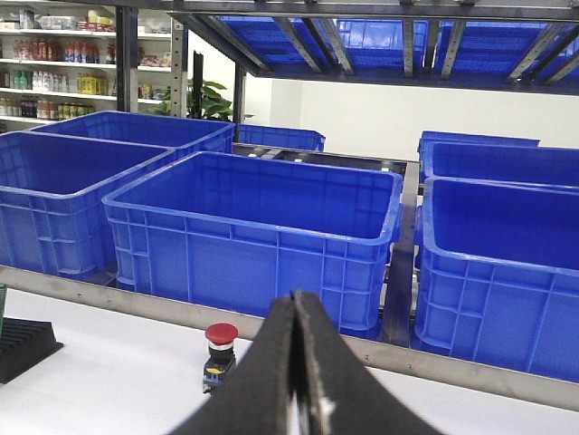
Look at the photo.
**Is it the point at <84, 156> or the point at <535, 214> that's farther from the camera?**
The point at <84, 156>.

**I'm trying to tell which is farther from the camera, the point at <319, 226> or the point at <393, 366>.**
The point at <319, 226>.

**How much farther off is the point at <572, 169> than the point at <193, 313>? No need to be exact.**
36 cm.

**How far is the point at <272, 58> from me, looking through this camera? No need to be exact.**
239 cm.

